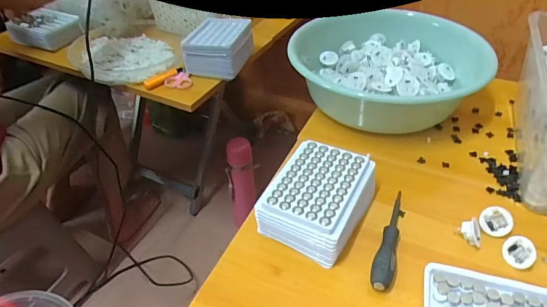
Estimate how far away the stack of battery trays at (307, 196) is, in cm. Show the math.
Edge pixels: (347, 150), (288, 246)
True size ≈ 13.3 cm
Size in the image = √((347 − 288)² + (246 − 150)²) = 113 px
Focal length ≈ 390 px
Distance from the camera = focal length × true size ÷ size in the image = 390 × 13.3 ÷ 113 = 45.9 cm
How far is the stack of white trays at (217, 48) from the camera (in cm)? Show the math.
Edge pixels: (181, 47), (253, 47)
True size ≈ 13.7 cm
Size in the image = 253 − 181 = 72 px
Distance from the camera = focal length × true size ÷ size in the image = 390 × 13.7 ÷ 72 = 74.2 cm
